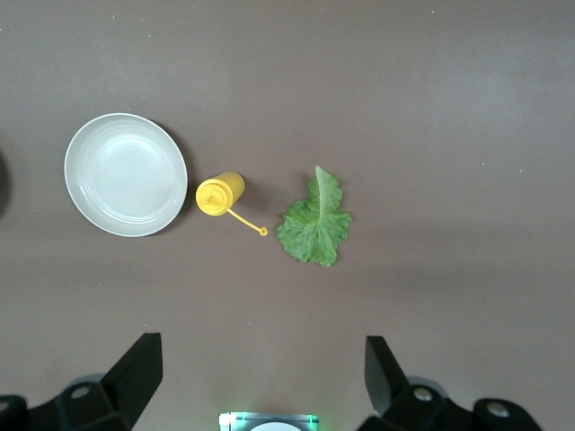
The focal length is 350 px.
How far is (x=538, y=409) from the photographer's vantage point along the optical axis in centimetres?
67.3

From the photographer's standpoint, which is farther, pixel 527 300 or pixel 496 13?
pixel 527 300

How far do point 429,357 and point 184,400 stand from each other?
0.479 m

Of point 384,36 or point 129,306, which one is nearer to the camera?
point 384,36

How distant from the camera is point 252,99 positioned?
0.550 meters

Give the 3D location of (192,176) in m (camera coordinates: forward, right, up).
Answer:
(0.578, -0.161, 0.068)

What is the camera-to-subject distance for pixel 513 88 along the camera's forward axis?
544 mm

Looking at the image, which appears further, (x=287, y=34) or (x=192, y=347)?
(x=192, y=347)

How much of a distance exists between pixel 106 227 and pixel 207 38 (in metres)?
0.346

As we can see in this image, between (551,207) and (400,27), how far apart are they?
0.393m

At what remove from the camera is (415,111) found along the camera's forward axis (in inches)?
21.75

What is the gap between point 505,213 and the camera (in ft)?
1.928

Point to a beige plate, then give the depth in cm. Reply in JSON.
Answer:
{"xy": [126, 174], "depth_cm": 57.3}

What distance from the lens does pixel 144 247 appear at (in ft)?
1.989

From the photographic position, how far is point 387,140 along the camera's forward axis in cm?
56.3

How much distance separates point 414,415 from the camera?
95 mm

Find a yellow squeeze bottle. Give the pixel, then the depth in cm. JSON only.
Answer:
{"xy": [220, 195], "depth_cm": 43.2}

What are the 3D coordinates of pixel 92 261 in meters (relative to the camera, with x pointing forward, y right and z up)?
(0.613, -0.351, -0.079)

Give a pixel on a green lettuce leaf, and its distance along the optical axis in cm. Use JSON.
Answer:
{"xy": [314, 224], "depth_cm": 57.4}

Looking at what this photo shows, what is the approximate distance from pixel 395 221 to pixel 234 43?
15.22 inches
